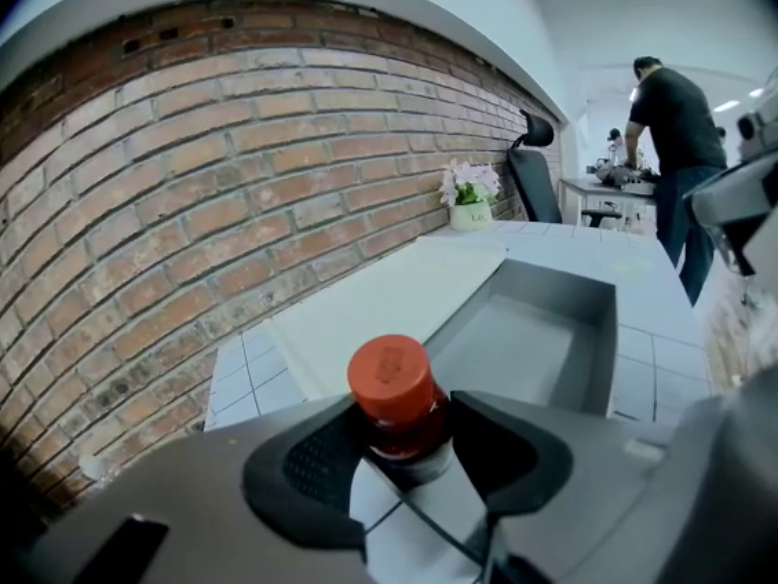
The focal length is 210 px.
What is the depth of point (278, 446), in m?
0.046
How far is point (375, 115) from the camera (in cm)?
42.1
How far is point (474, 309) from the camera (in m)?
0.229
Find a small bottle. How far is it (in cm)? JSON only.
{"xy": [400, 398], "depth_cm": 6.0}
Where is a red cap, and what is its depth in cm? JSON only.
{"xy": [390, 371], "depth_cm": 6.7}
